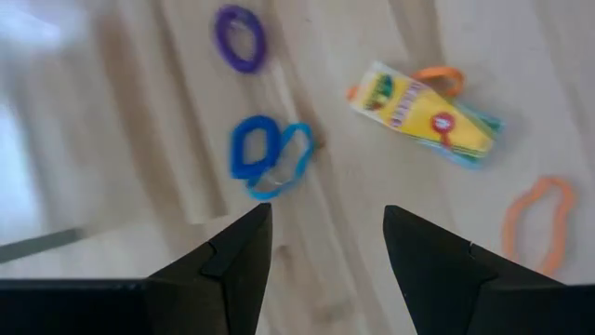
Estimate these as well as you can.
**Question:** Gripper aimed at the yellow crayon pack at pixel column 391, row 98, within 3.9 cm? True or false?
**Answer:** False.

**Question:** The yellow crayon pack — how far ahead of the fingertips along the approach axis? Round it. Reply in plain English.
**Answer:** The yellow crayon pack is 12 cm ahead.

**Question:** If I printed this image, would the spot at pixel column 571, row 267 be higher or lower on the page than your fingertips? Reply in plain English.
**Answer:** The spot at pixel column 571, row 267 is lower in the image.

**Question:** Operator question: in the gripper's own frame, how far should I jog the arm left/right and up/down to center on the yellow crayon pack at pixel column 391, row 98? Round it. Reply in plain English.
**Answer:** Move 5 cm to the right and 3 cm up.

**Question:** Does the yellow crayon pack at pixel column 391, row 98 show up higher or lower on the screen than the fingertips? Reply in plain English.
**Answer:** The yellow crayon pack at pixel column 391, row 98 is higher in the photo.

